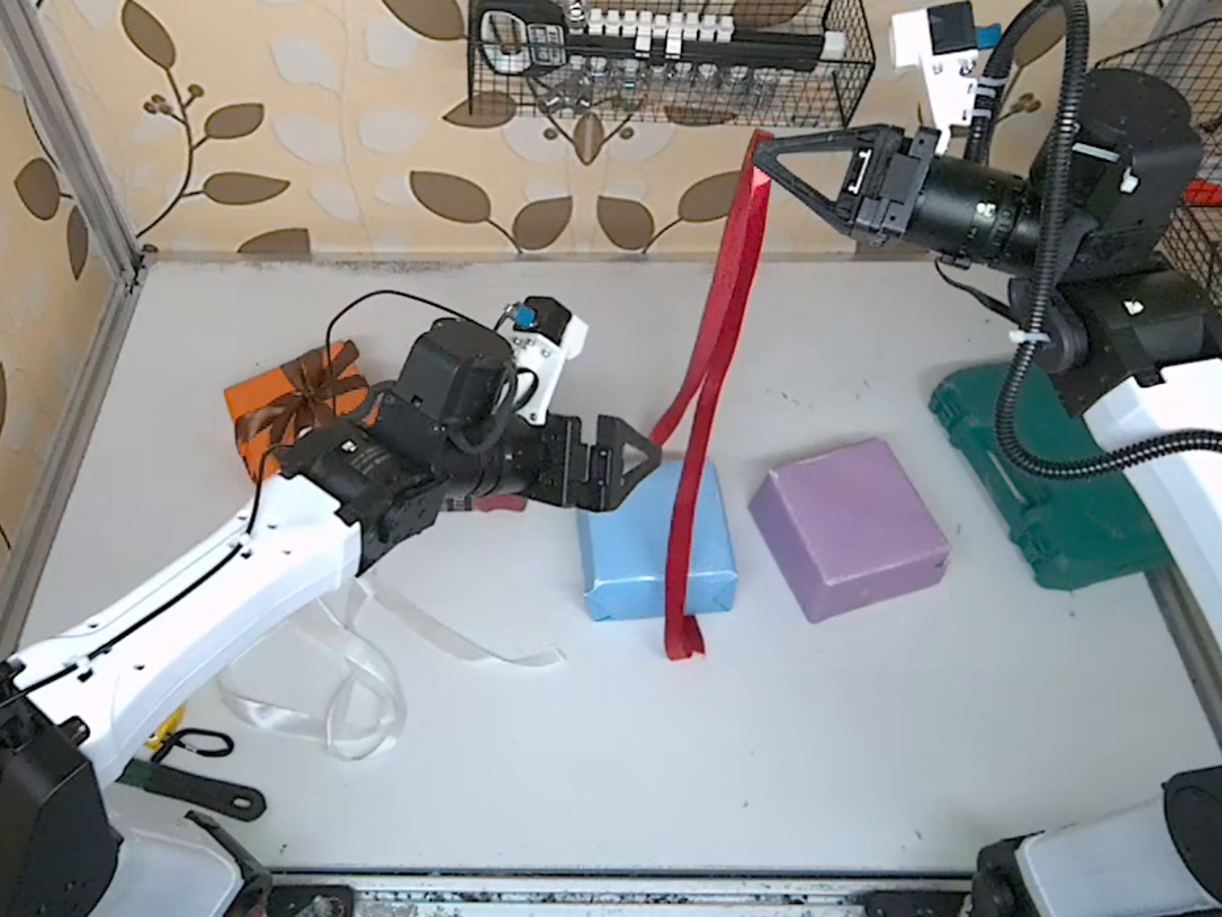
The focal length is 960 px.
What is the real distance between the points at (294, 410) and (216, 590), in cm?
49.1
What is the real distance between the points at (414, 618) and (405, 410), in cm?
39.0
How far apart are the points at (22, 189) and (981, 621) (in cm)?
108.1
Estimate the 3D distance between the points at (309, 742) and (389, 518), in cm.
39.7
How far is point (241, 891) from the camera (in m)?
0.646
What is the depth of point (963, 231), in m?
0.562
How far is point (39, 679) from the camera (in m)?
0.431
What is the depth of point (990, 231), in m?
0.564
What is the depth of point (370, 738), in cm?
84.7
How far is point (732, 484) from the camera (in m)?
1.009
